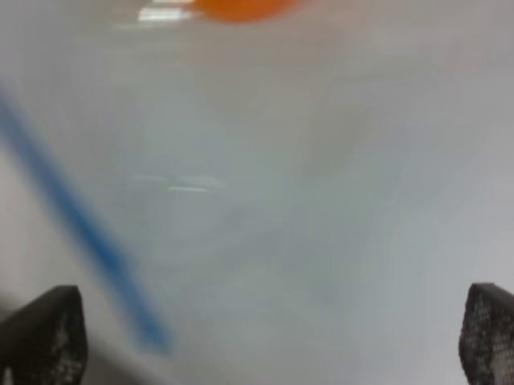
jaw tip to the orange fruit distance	19.0 cm
